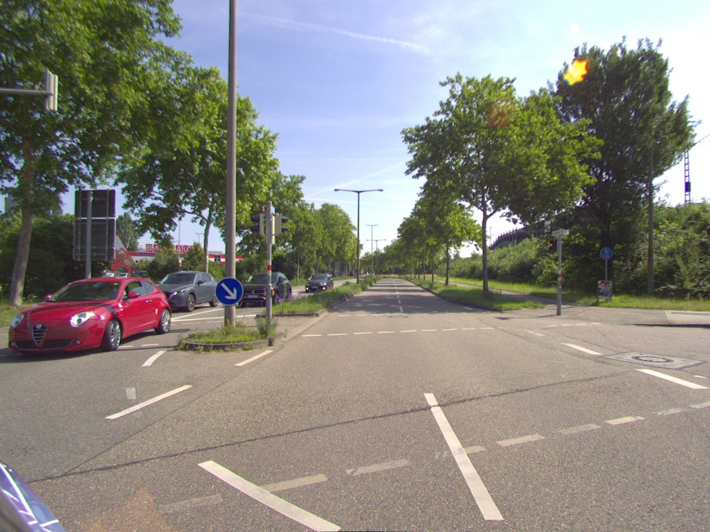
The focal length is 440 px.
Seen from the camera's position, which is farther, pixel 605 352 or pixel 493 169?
pixel 493 169

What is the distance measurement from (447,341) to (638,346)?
4359 mm

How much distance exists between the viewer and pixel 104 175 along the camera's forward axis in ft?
63.1

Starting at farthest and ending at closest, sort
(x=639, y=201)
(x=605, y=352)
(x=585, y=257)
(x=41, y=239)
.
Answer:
(x=585, y=257) > (x=639, y=201) > (x=41, y=239) > (x=605, y=352)

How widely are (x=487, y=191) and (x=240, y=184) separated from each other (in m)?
14.7

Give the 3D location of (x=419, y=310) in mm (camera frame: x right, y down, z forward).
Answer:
(2889, 1949, 19764)

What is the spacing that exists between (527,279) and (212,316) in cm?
4353

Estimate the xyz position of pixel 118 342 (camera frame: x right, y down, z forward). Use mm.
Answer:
(-4735, 1499, 8967)

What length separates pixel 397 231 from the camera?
60875mm

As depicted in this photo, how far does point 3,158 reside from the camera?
53.8 ft

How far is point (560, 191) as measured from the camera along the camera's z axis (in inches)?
869

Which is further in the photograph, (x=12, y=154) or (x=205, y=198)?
(x=205, y=198)

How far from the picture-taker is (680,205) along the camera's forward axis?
32.1 metres

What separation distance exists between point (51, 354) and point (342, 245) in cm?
6600

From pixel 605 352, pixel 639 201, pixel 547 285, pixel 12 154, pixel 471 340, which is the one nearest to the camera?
pixel 605 352

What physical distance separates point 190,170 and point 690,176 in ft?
127

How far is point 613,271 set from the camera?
1230 inches

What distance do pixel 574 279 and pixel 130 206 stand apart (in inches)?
1384

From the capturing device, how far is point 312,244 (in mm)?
62985

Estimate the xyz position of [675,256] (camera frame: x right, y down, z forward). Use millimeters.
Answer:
(19314, -551, 26255)

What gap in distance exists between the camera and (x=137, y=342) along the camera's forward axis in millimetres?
9844

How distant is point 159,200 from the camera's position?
30.3 metres

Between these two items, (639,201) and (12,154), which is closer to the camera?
(12,154)
